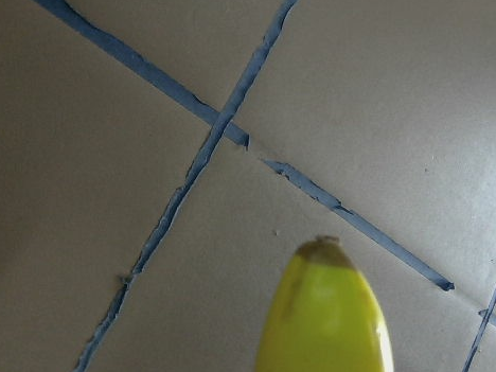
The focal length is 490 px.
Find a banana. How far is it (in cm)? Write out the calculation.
Location: (324, 350)
Endpoints: (267, 318), (383, 318)
Size in pixels = 383 − 267 = 116 px
Real size ≈ 3.1 cm
Distance = focal length × real size / size in pixels = 490 × 3.1 / 116 = 13.1 cm
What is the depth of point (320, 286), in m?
0.131
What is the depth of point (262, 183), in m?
0.337
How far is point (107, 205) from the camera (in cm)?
27.7
